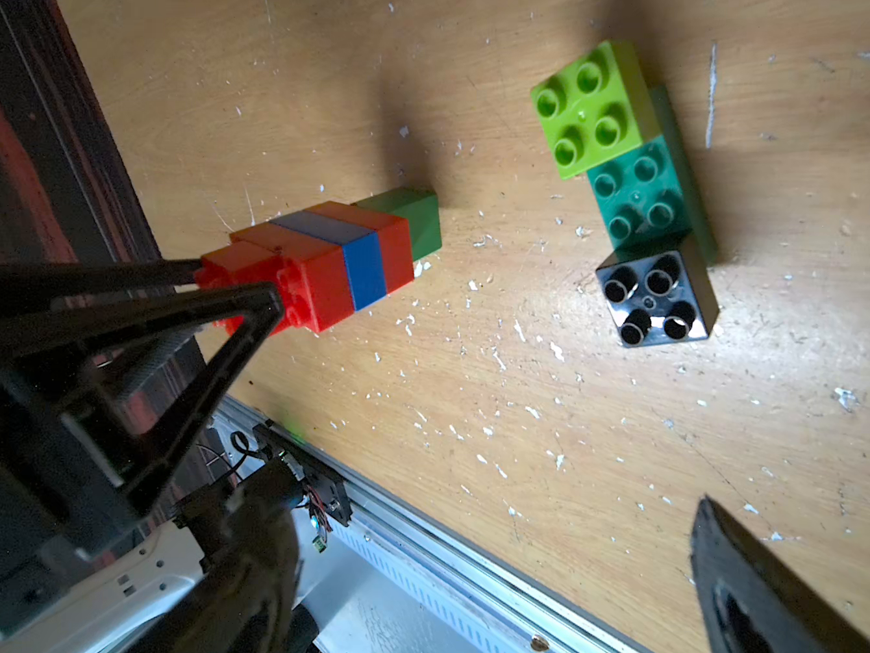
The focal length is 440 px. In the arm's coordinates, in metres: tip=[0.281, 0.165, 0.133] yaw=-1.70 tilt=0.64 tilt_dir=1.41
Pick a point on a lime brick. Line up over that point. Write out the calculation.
Lime brick: pixel (591, 105)
Spot straight below the gripper: (630, 342)
Offset right in the picture ≈ -0.025 m
Offset up in the picture ≈ 0.073 m
Picture right, in the arm's axes = (cos(yaw), sin(yaw)) = (cos(-1.70), sin(-1.70)) = (-0.129, -0.992)
Picture up, in the arm's axes = (-sin(yaw), cos(yaw)) = (0.992, -0.129)
Move = offset right * picture right + offset up * picture up = -0.025 * (-0.129, -0.992) + 0.073 * (0.992, -0.129) = (0.076, 0.015) m
Goal = tip + move = (0.281, 0.165) + (0.076, 0.015) = (0.357, 0.180) m
Length of the move = sqrt(0.076^2 + 0.015^2) = 0.077 m
Lined up to begin with (within 0.02 m)? 0.077 >= 0.02, so no
